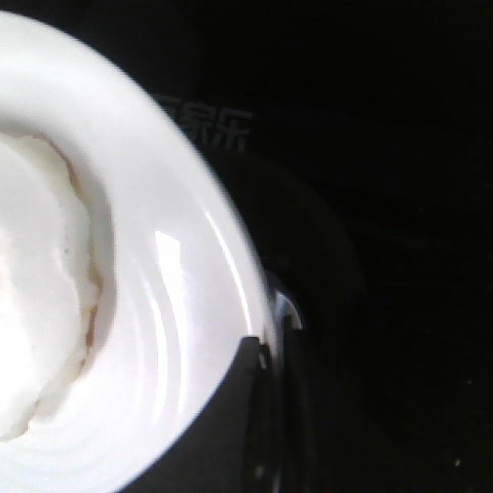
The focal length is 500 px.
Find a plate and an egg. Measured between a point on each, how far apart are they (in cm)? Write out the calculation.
Plate: at (168, 309), depth ≈ 12.9 cm
Egg: at (3, 309), depth ≈ 13.8 cm
Gap across the image ≈ 4.6 cm
Depth gap = 13.8 − 12.9 = 0.9 cm
Straight-line distance = √(gap across the image² + depth gap²) = √(4.6² + 0.9²) = 4.7 cm
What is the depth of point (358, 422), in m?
0.07
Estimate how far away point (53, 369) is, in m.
0.14
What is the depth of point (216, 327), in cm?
12.5
